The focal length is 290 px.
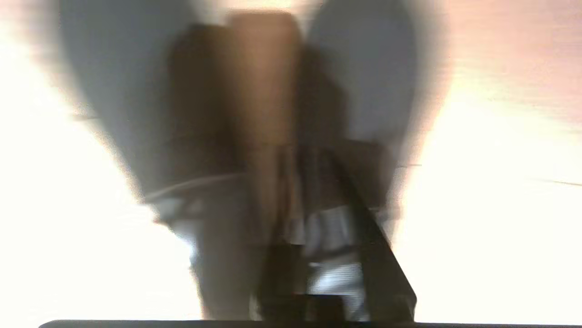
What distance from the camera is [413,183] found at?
22.1 cm

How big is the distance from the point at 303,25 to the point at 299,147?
7.6 centimetres

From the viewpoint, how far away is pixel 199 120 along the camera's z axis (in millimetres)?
178

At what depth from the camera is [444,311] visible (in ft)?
0.84

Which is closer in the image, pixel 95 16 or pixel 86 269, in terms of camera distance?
pixel 95 16

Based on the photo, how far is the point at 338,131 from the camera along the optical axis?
0.613 feet

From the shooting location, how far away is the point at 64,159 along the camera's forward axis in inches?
7.29

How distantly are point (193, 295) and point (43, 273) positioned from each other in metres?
0.11

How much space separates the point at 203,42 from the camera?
0.553 feet

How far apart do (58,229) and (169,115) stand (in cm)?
11.6

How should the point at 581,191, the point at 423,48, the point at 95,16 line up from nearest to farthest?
the point at 95,16 → the point at 423,48 → the point at 581,191

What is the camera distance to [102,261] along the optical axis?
0.21 m

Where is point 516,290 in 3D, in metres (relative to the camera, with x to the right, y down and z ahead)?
(0.205, 0.116, 0.261)

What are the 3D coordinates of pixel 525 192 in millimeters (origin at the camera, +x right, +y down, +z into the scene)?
(197, 25, 241)

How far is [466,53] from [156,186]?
233mm

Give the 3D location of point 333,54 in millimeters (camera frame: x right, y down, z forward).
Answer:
(25, -65, 175)

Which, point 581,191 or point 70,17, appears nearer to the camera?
point 70,17

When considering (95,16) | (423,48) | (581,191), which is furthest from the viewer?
(581,191)

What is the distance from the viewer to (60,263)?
0.663 feet

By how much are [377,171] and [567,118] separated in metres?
0.17

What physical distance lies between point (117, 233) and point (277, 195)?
0.12 meters

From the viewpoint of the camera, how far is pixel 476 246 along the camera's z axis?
24.6 centimetres

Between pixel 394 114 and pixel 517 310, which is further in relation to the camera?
pixel 517 310
